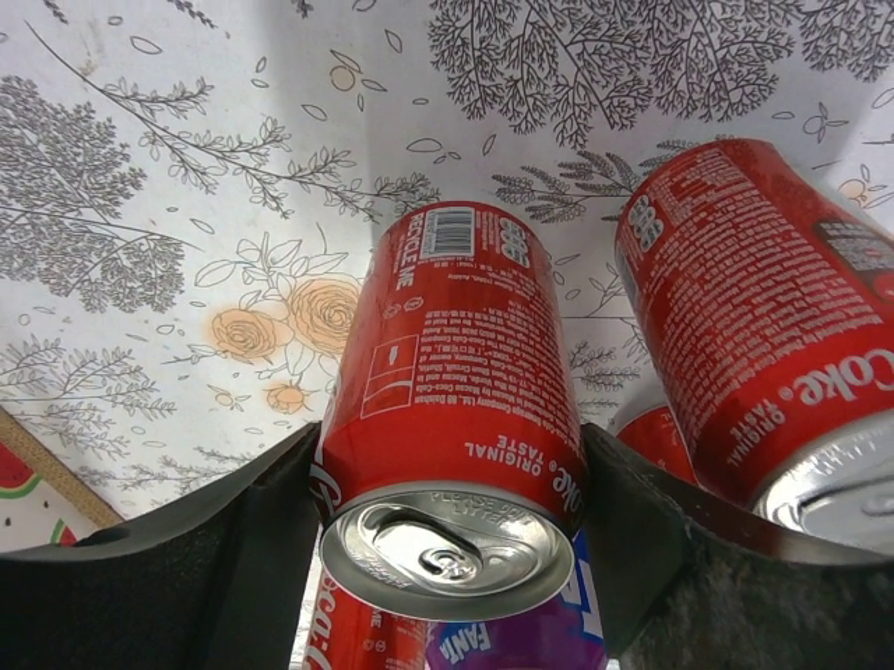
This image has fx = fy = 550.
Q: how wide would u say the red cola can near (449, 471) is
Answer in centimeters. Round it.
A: 6 centimeters
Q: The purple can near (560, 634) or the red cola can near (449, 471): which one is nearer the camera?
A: The red cola can
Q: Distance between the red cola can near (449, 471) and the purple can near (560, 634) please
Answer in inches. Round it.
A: 4 inches
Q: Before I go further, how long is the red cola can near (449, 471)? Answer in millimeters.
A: 116 millimeters
